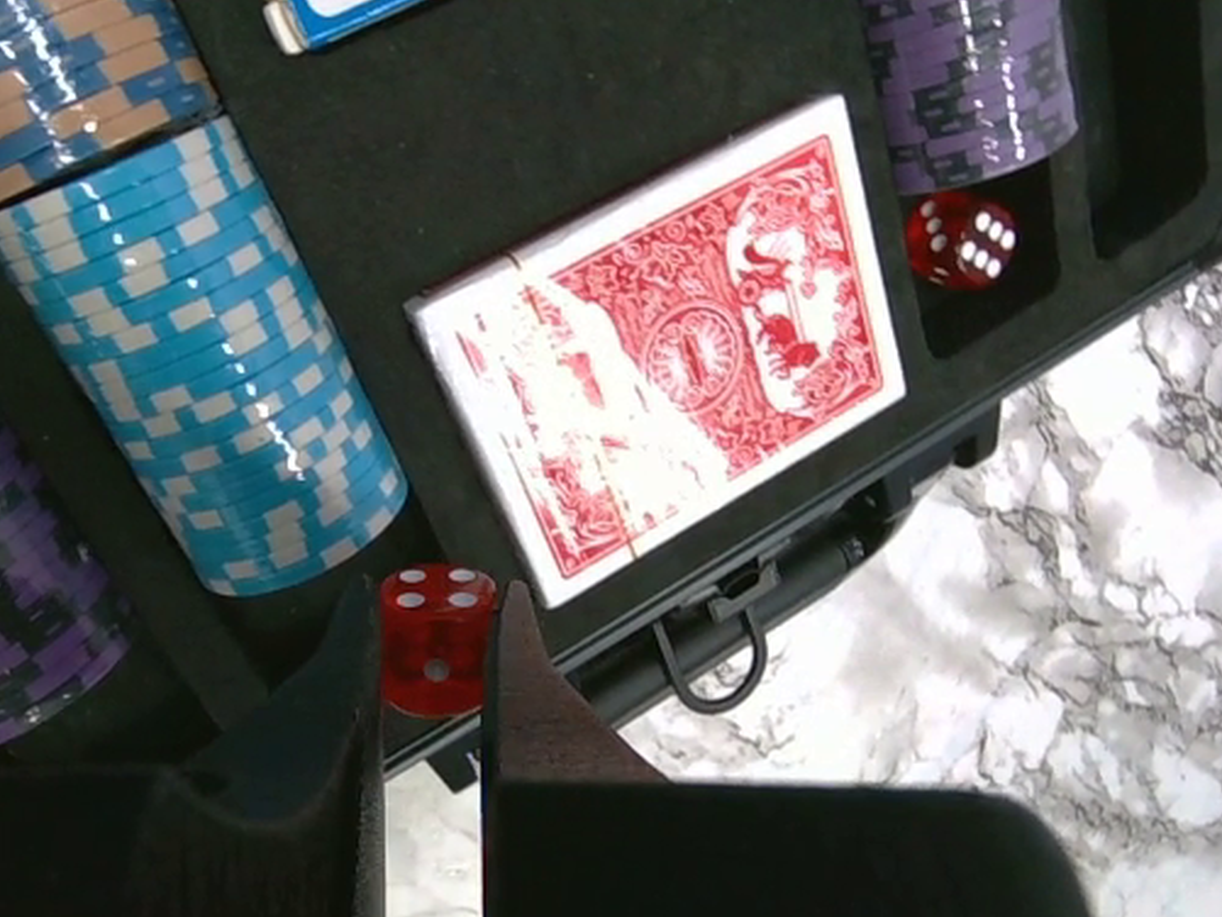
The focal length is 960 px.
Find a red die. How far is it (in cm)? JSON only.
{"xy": [962, 240], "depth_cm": 21.1}
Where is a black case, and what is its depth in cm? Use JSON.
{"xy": [464, 128], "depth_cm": 15.7}
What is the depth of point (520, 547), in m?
0.179
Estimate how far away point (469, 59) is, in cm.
15.4
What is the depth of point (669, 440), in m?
0.183
